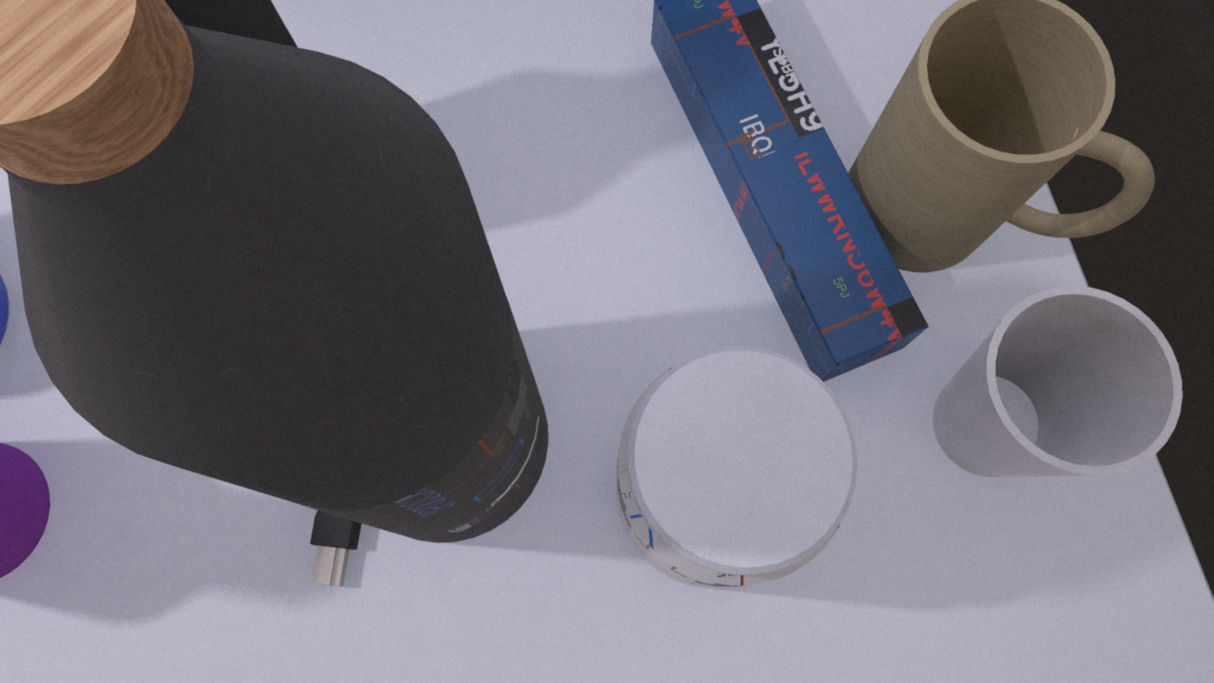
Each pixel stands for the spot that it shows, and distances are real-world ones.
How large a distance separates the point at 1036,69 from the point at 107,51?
1.136 ft

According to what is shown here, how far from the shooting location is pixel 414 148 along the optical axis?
0.178 m

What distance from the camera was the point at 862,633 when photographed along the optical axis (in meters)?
0.391

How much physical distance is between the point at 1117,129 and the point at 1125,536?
0.600 meters

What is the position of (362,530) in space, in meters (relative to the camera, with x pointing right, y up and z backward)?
(-0.102, -0.079, -0.402)

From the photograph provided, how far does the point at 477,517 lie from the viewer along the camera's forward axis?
0.349 meters

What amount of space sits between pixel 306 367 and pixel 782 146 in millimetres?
288

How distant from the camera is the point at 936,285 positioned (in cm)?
42.9

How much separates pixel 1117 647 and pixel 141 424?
1.244ft

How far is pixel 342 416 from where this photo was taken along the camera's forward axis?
173mm

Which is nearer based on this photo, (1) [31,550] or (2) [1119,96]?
(1) [31,550]

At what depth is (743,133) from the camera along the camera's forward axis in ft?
1.341

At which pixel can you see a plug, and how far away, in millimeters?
(332,547), 389 millimeters

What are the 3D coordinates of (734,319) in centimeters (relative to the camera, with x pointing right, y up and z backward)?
(5.6, 1.0, -42.6)

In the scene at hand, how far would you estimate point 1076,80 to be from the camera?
1.148 feet

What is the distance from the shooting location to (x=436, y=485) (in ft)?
0.847

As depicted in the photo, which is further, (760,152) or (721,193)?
(721,193)

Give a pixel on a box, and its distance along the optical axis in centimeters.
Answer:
[786, 185], 40.2 centimeters

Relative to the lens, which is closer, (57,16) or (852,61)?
(57,16)
